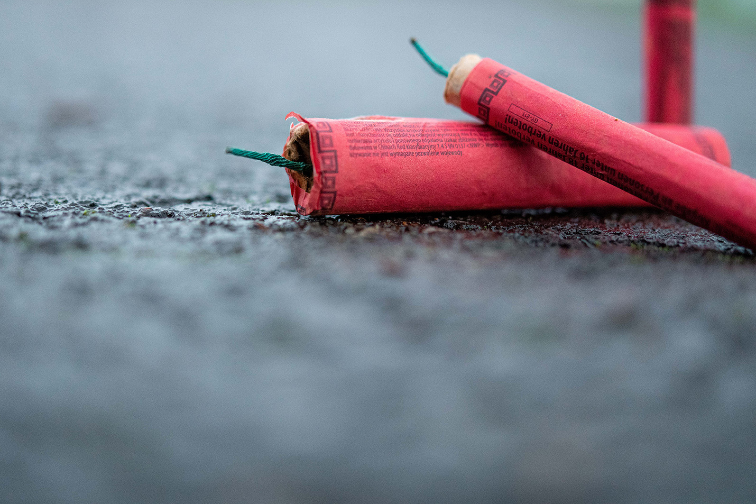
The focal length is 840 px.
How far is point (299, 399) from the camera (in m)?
0.081
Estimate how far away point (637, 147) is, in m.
0.115
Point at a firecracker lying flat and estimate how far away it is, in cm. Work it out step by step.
Position in the image: (447, 166)
Edge pixels: (287, 170), (727, 162)
Apparent span = √((727 - 287)² + (170 - 162)²) = 440 px
Physical span ≈ 6.5 cm
Distance from the camera = focal length × physical span / apparent span = 840 × 6.5 / 440 = 12.4 cm
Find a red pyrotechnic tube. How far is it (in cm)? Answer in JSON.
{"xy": [670, 40], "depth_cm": 15.8}
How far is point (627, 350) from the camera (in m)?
0.087
